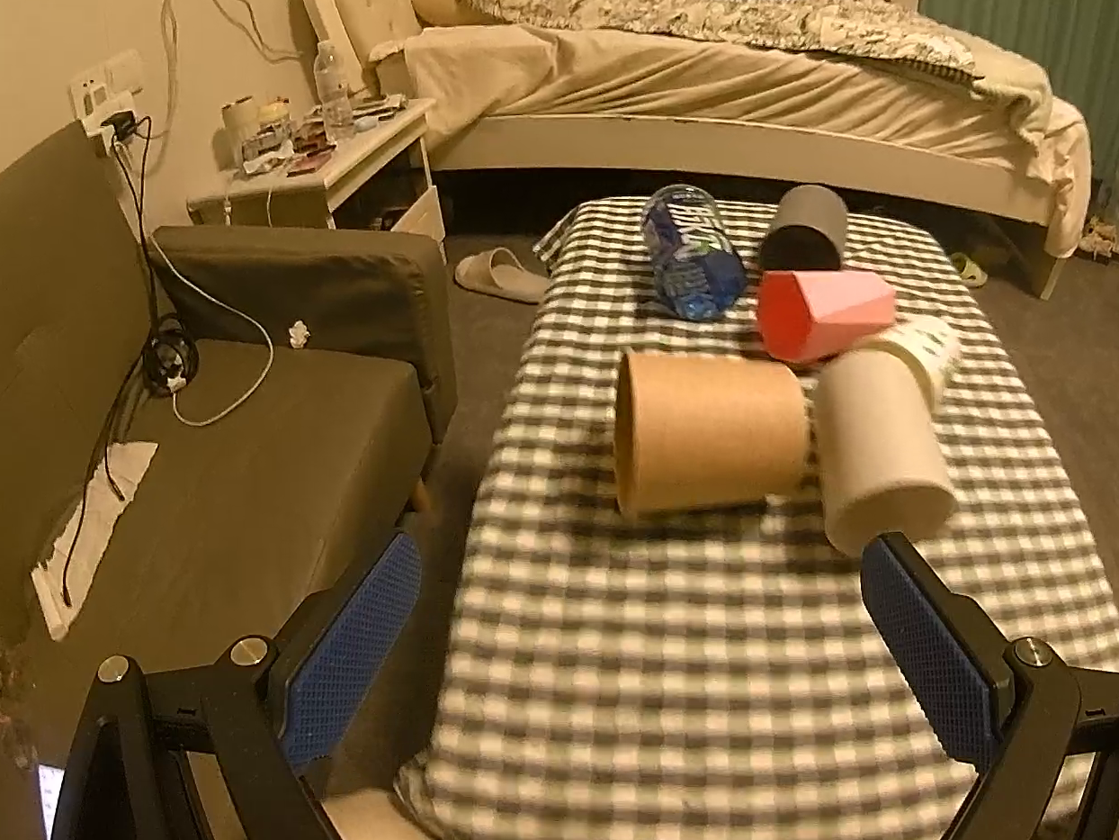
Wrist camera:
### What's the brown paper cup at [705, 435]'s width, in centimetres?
That'd be about 7.5cm.

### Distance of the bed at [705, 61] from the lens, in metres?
The depth is 1.105m.

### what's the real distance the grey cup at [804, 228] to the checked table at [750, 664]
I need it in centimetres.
That's roughly 31.4cm.

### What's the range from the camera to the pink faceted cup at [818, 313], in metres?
Depth: 0.342m.

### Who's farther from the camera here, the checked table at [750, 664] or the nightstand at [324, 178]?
Looks like the nightstand.

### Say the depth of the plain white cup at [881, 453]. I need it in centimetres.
It's 24.8cm away.

